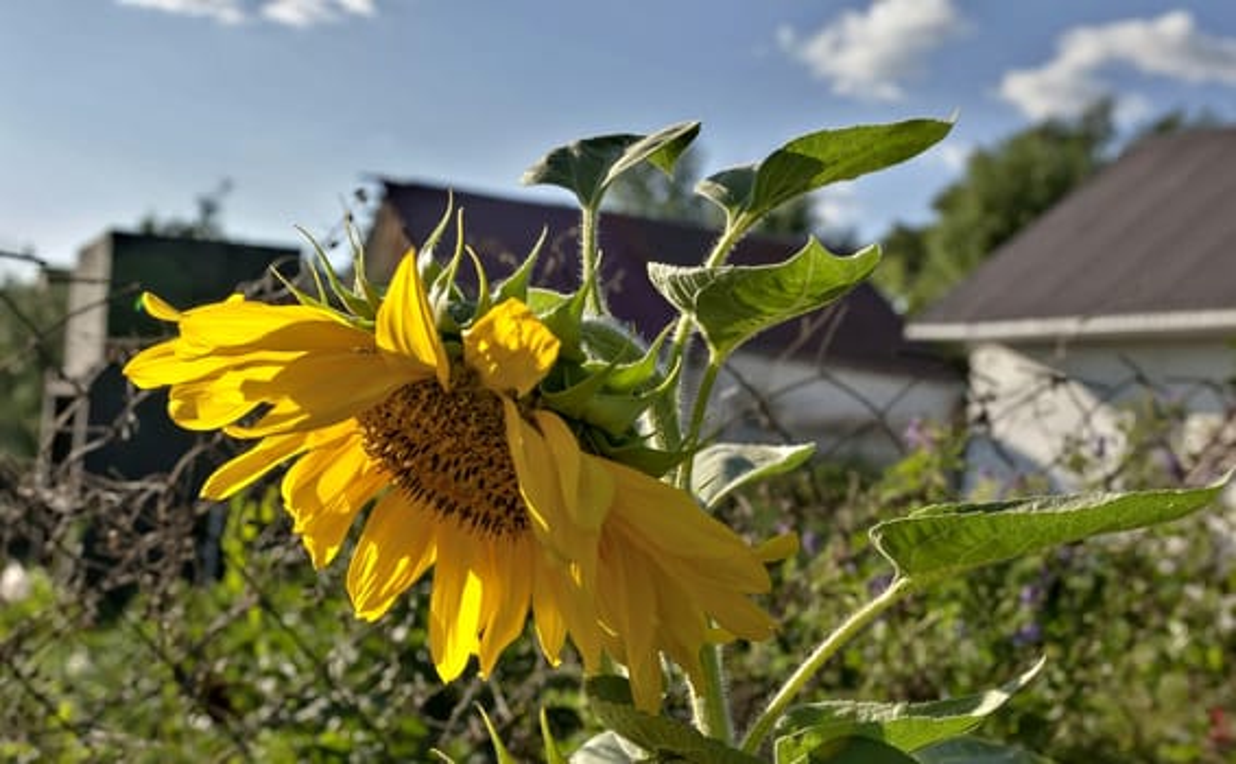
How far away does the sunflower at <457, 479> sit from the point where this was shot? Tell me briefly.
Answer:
84.2 centimeters, roughly.
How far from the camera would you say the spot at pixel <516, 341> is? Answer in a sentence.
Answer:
That's 77.3 centimeters.
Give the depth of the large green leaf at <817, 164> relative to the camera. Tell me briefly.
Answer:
Approximately 85.9 centimeters.
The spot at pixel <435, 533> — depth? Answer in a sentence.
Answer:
The camera is 87.8 centimeters from the spot at pixel <435, 533>.
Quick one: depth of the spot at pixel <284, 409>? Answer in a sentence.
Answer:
The depth is 80.9 centimeters.
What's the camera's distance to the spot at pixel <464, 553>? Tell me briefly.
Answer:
Somewhere near 86.8 centimeters.
